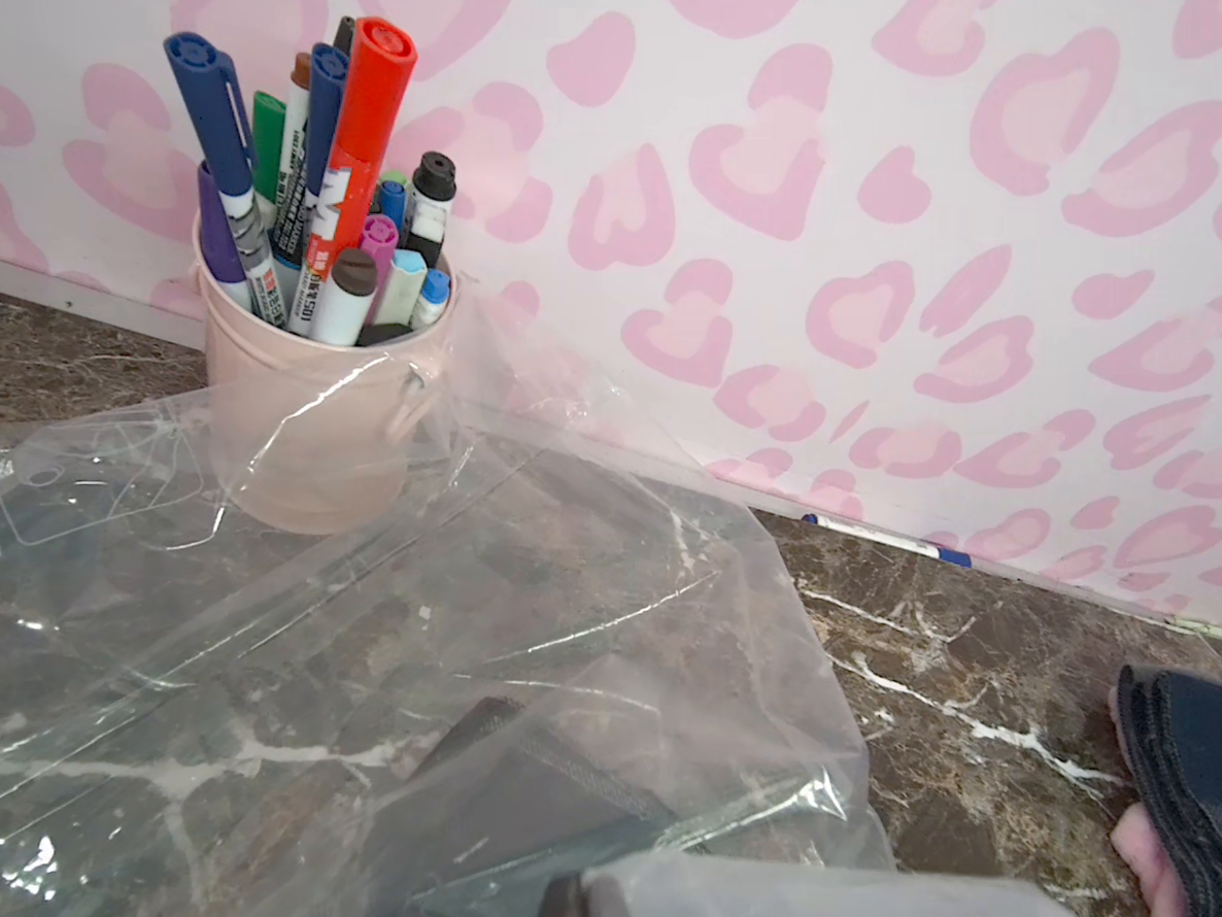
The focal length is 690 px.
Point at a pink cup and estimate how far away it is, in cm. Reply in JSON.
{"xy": [316, 412], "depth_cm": 26.4}
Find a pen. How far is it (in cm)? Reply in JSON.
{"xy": [207, 77], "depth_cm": 17.7}
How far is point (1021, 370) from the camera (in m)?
0.416
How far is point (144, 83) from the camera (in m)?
0.299
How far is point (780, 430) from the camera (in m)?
0.452
